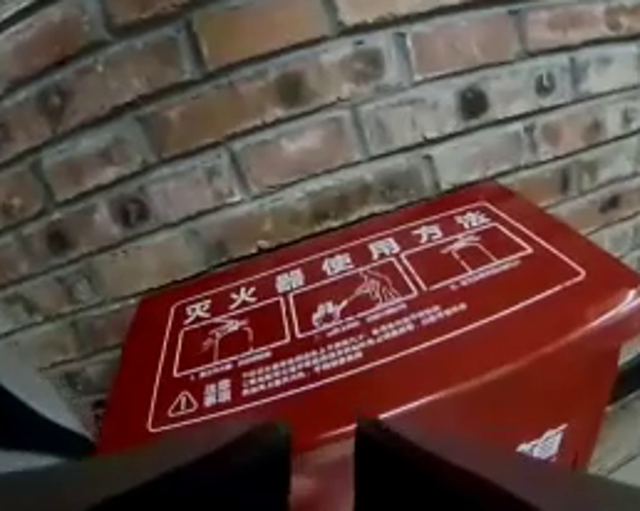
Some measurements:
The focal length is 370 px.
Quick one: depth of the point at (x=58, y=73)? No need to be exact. Approximately 27 centimeters.
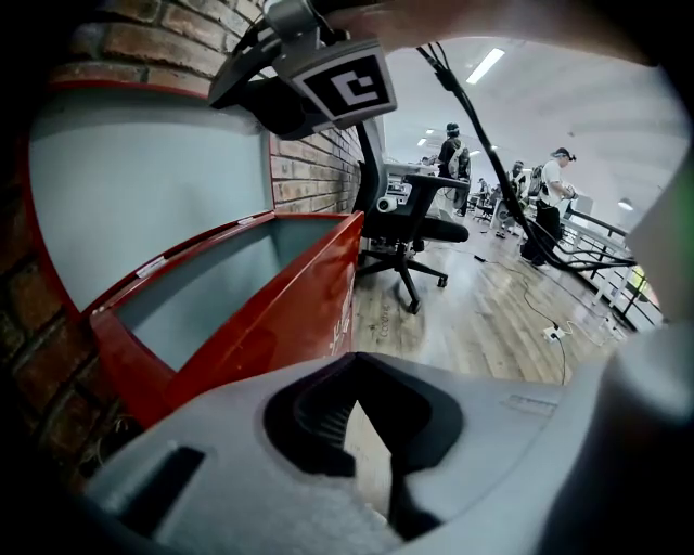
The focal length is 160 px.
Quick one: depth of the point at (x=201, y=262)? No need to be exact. Approximately 17 centimeters.
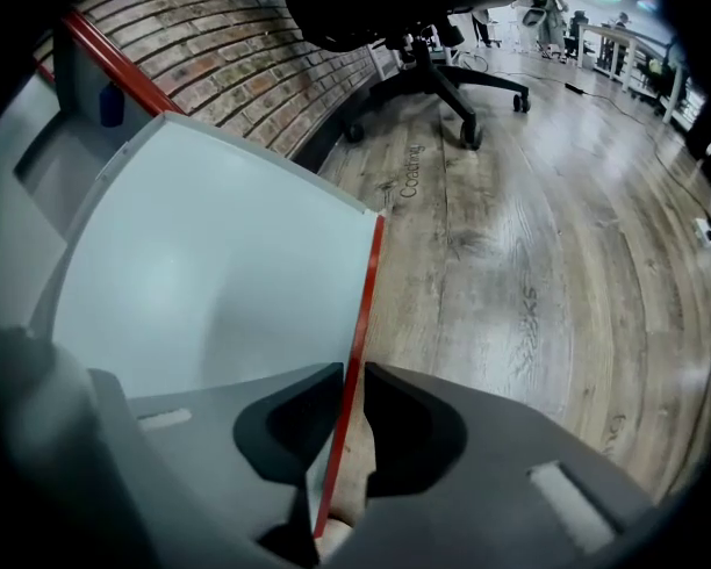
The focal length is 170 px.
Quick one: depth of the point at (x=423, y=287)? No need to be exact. Approximately 25 centimeters.
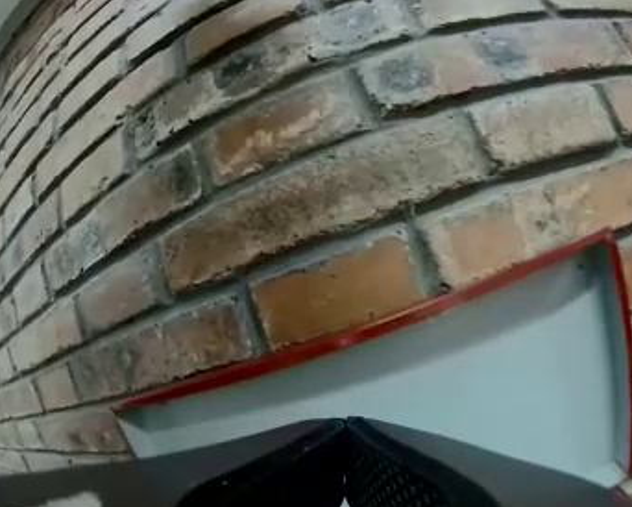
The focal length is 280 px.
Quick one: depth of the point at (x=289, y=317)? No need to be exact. Approximately 18 centimeters.
